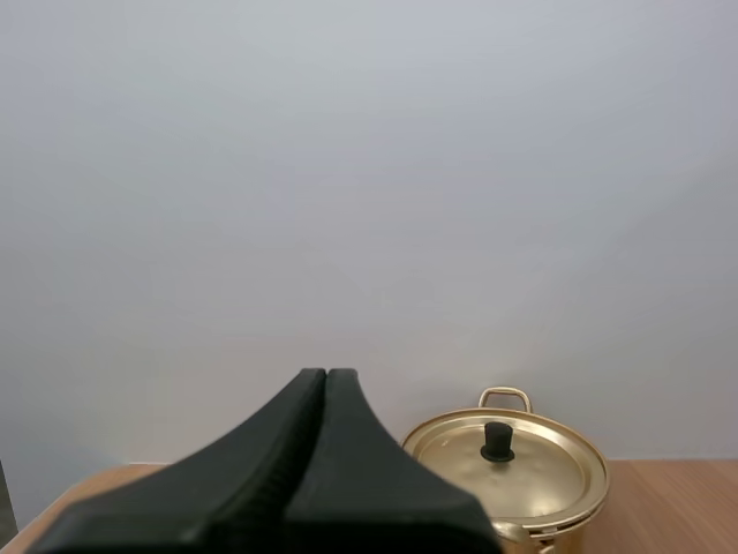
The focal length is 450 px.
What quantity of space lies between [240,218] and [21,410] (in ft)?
1.147

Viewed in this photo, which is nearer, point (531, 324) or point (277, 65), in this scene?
point (277, 65)

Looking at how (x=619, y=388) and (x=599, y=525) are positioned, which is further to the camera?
(x=619, y=388)

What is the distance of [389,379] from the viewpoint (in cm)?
48.7

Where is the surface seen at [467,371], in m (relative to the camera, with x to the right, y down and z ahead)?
(0.097, 0.102, 0.481)

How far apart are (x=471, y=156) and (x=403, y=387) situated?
251 mm

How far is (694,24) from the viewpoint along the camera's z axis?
15.87 inches

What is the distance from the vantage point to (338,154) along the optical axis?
0.438 metres

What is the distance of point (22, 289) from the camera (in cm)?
48.1

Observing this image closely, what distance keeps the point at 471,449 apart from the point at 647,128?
0.342 metres

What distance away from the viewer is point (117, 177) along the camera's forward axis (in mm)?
450

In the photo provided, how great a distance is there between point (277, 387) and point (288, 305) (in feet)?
0.312

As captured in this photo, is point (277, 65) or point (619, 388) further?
point (619, 388)

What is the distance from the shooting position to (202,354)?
490mm

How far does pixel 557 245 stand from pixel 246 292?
324mm

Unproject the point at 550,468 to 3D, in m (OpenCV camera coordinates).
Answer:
(0.140, 0.155, 0.359)

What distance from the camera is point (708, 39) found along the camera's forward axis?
15.96 inches

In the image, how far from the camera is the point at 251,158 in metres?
0.442

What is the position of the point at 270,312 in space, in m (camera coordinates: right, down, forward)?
(-0.113, 0.038, 0.477)

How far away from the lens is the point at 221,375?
0.494 m

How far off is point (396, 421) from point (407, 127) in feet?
1.020
